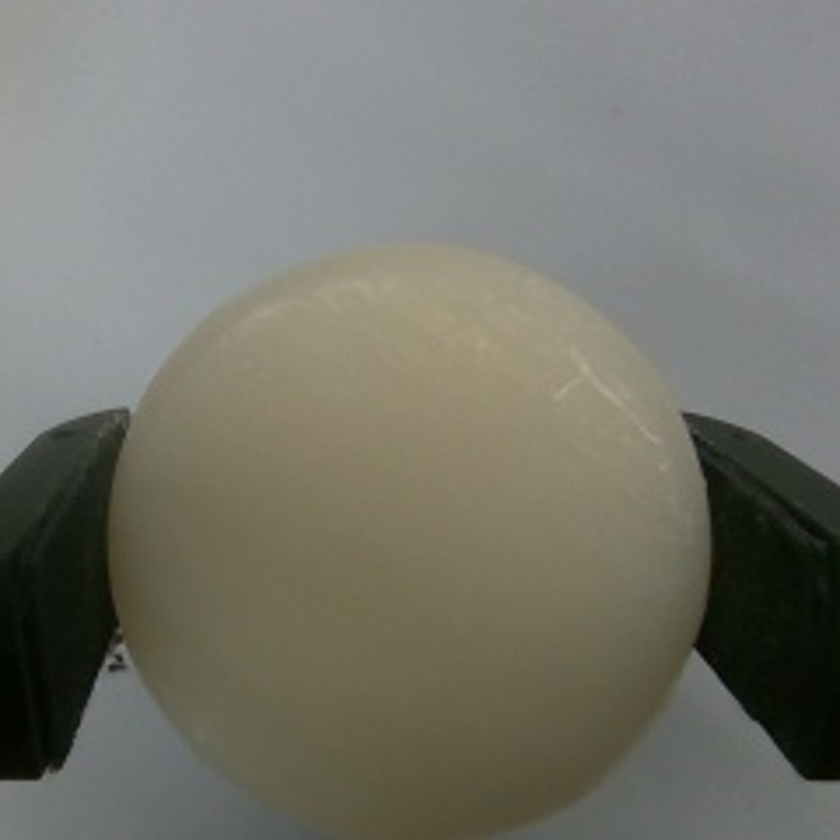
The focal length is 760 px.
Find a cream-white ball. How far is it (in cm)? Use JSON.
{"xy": [411, 509], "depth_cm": 6.7}
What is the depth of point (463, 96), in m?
0.140
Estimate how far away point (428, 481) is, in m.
0.067
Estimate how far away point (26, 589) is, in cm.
6.4
